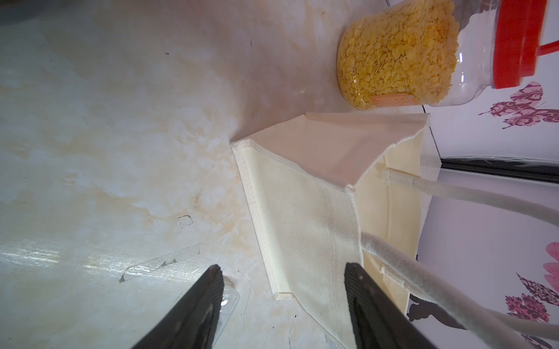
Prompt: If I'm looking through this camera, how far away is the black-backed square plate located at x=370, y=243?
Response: black-backed square plate not found

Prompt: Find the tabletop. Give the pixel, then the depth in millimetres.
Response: x=105, y=135, 154 mm

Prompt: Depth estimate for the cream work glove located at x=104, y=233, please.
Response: not in the image

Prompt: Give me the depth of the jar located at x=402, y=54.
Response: around 239 mm

